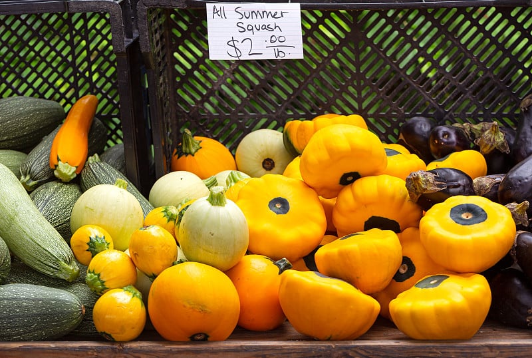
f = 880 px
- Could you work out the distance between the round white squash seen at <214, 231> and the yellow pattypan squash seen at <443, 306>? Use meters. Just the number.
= 0.264
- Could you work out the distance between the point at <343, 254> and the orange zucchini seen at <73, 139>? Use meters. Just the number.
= 0.498
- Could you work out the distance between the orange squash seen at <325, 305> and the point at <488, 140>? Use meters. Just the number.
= 0.417
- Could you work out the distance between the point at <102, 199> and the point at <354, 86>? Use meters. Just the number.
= 0.455
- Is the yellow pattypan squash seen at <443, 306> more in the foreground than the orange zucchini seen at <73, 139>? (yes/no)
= yes
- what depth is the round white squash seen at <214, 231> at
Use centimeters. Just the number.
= 99.4
